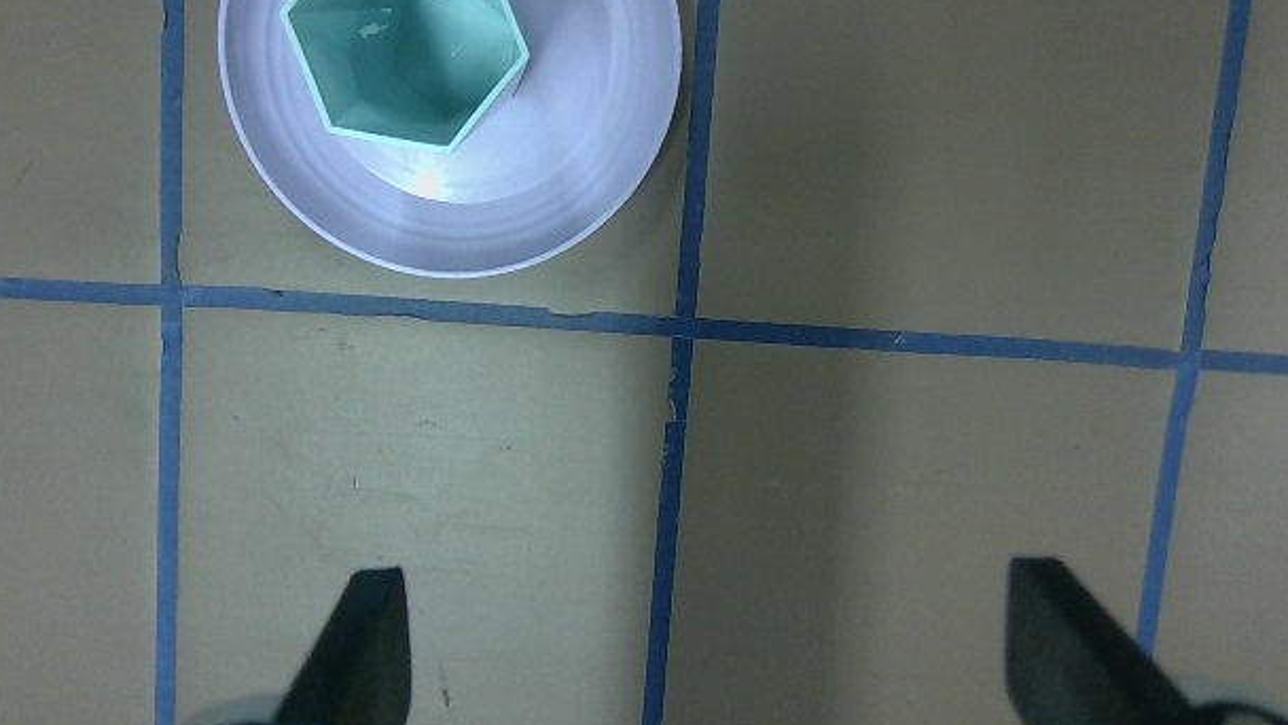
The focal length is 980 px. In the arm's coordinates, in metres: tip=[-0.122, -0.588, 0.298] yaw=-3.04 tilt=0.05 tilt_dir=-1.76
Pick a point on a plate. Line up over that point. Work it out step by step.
Plate: at (560, 153)
Spot straight below the gripper: (647, 311)
Offset right in the image ≈ -0.039 m
Offset up in the image ≈ 0.075 m
Image right, in the arm's axes = (cos(yaw), sin(yaw)) = (cos(-3.04), sin(-3.04)) = (-0.995, -0.101)
Image up, in the arm's axes = (-sin(yaw), cos(yaw)) = (0.101, -0.995)
Move = offset right × image right + offset up × image up = -0.039 × (-0.995, -0.101) + 0.075 × (0.101, -0.995) = (0.046, -0.071) m
New position = tip + move = (-0.122, -0.588) + (0.046, -0.071) = (-0.076, -0.659) m
Length of the move = √(0.046² + (-0.071)²) = 0.085 m
Lined up already (within 0.02 m)? 0.085 ≥ 0.02, so no
